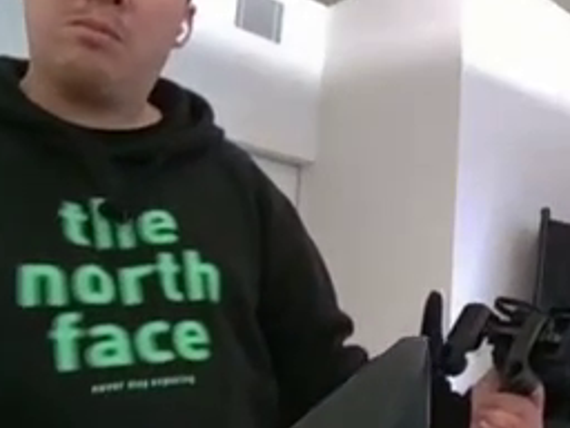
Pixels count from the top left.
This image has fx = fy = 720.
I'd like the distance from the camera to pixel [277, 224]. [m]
0.962 m.
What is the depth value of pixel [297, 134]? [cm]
378.5 cm.
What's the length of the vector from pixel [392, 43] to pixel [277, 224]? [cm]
271.0 cm.
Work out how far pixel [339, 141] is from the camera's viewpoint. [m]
3.651 m.
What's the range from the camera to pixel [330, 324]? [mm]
958 mm.
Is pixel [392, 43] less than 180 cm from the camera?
No.
